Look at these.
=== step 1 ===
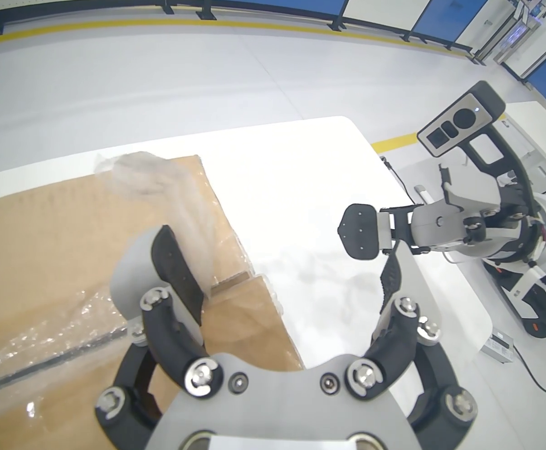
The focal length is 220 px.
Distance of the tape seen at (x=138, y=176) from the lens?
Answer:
16.9 cm.
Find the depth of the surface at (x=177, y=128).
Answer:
121.5 cm.
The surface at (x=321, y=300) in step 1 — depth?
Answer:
32.8 cm.
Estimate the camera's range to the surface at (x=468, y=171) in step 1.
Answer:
11.3 cm.
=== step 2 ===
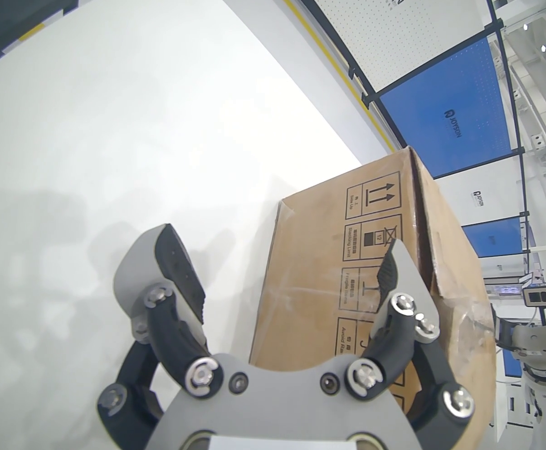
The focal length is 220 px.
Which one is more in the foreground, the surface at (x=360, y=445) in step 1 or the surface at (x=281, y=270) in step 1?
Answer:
The surface at (x=360, y=445) in step 1.
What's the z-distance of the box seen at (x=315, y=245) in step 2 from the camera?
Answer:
21.6 cm.
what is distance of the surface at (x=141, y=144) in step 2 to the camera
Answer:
19.5 cm.
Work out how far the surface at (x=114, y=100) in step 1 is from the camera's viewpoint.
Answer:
119.7 cm.
